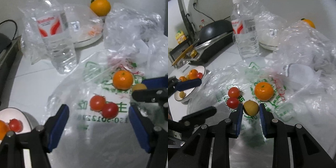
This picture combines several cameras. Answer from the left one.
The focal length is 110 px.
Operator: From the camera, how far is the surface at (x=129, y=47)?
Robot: 19.0 cm
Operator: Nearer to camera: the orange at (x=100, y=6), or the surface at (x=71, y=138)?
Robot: the surface at (x=71, y=138)
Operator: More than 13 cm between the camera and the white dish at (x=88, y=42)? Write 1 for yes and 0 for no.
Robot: 1
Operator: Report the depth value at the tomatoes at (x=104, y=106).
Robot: 17.3 cm
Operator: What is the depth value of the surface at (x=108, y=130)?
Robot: 16.4 cm
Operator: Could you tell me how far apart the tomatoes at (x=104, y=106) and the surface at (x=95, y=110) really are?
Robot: 1.8 cm
